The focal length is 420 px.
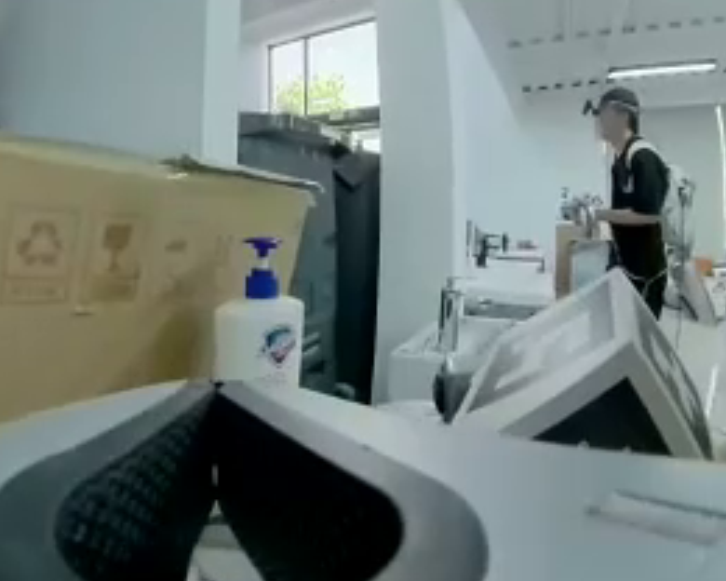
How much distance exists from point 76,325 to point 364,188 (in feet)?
4.553

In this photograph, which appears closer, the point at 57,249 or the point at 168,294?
the point at 57,249

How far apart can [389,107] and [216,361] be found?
1220 millimetres

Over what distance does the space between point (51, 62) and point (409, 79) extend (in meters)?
1.136

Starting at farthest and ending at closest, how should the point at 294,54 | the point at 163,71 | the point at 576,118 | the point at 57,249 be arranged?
the point at 576,118 > the point at 294,54 > the point at 163,71 > the point at 57,249

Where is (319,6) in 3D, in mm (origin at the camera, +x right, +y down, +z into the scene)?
(-280, -2997, 3917)

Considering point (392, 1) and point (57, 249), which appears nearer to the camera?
point (57, 249)

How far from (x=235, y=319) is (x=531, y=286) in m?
1.808

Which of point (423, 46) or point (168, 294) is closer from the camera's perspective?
point (168, 294)

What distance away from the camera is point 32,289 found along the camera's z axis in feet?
0.732

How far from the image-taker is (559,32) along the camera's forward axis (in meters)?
3.843

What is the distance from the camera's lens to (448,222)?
4.418 feet

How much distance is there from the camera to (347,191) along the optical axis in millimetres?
1526

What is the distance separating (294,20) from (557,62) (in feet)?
10.017

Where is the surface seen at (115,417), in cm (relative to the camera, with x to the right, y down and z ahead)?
(-5.3, 3.2, 8.5)

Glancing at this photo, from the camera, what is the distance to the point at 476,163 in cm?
583.7

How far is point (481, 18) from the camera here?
320.6cm

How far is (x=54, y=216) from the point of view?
0.728ft

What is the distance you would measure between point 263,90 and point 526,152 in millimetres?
3700

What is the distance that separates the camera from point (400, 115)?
1353mm

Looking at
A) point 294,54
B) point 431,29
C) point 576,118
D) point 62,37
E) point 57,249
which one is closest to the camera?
point 57,249

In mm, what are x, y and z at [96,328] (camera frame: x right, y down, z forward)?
(-195, 38, 280)

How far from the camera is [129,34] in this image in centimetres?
68.4
